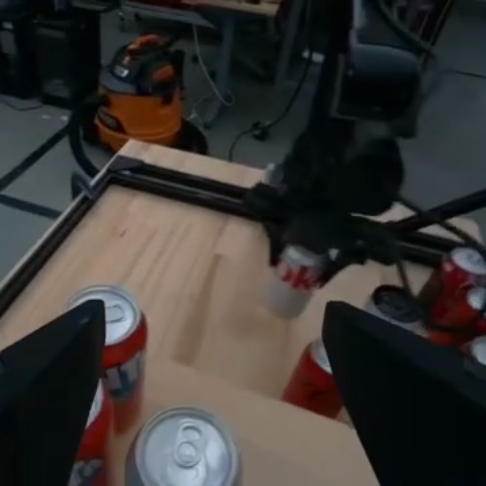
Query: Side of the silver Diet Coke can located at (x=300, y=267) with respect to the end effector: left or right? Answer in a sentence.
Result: To bring the tool in line with the silver Diet Coke can located at (x=300, y=267), nudge it right.
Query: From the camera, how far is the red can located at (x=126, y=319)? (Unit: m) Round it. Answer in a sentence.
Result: Seen from the camera, the red can located at (x=126, y=319) lies at a depth of 0.30m.
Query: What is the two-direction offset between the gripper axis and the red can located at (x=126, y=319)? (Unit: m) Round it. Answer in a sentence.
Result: The sideways and vertical offset from the gripper's axis to the red can located at (x=126, y=319) is 0.05m to the left and 0.09m down.
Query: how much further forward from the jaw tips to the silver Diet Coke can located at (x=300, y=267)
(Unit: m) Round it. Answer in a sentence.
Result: The forward distance from the fingertips along the gripper's axis to the silver Diet Coke can located at (x=300, y=267) is 0.35m.
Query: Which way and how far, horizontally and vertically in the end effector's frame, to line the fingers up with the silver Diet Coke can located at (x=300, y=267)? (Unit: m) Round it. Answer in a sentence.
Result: Aligning the claw with the silver Diet Coke can located at (x=300, y=267) in the gripper frame takes 0.12m to the right and 0.13m down.
